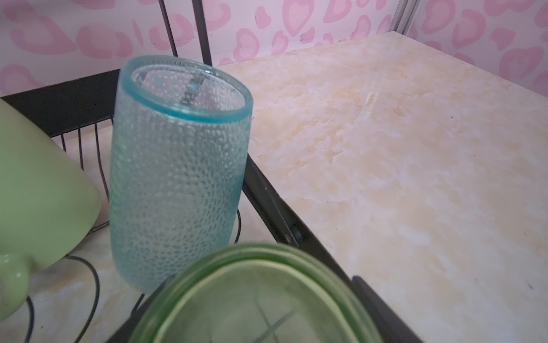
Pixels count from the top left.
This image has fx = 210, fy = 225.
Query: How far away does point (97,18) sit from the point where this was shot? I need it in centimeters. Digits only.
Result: 30.7
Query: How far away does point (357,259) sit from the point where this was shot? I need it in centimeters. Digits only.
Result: 18.3
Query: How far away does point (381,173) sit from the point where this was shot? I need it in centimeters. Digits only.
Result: 24.3
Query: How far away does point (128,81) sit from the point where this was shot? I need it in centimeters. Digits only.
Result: 7.9
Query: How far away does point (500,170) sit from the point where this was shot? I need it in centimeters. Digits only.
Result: 25.3
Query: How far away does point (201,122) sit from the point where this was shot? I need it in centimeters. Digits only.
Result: 7.9
